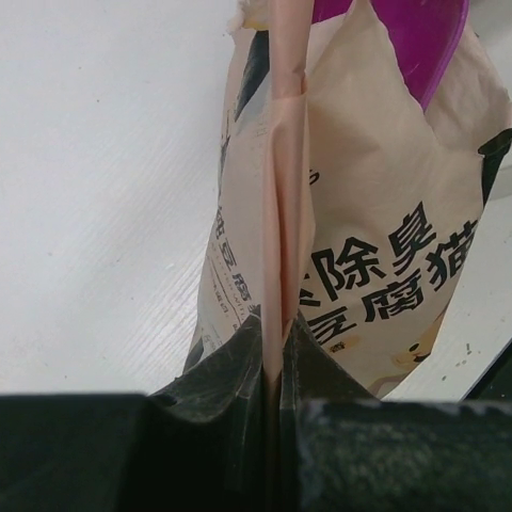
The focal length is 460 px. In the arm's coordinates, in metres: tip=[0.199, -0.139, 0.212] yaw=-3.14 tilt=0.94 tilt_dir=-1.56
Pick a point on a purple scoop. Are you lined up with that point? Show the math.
Purple scoop: at (425, 24)
Where the gripper would land if lowered straight down: (298, 296)
Offset right in the image ≈ 0.047 m
Offset up in the image ≈ 0.096 m
Image right, in the arm's axes = (cos(yaw), sin(yaw)) = (cos(-3.14), sin(-3.14)) = (-1.000, -0.002)
Image up, in the arm's axes = (-sin(yaw), cos(yaw)) = (0.002, -1.000)
Move = offset right × image right + offset up × image up = 0.047 × (-1.000, -0.002) + 0.096 × (0.002, -1.000) = (-0.047, -0.096) m
Target = tip + move = (0.199, -0.139) + (-0.047, -0.096) = (0.152, -0.235) m
Length of the move = √((-0.047)² + (-0.096)²) = 0.107 m
Lined up (within 0.02 m)? 0.107 ≥ 0.02, so no
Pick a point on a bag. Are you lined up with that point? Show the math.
Bag: at (358, 173)
Where the gripper would land if lowered straight down: (298, 296)
Offset right in the image ≈ 0.023 m
Offset up in the image ≈ 0.042 m
Image right, in the arm's axes = (cos(yaw), sin(yaw)) = (cos(-3.14), sin(-3.14)) = (-1.000, -0.002)
Image up, in the arm's axes = (-sin(yaw), cos(yaw)) = (0.002, -1.000)
Move = offset right × image right + offset up × image up = 0.023 × (-1.000, -0.002) + 0.042 × (0.002, -1.000) = (-0.023, -0.042) m
Target = tip + move = (0.199, -0.139) + (-0.023, -0.042) = (0.176, -0.181) m
Length of the move = √((-0.023)² + (-0.042)²) = 0.048 m
Lined up (within 0.02 m)? 0.048 ≥ 0.02, so no
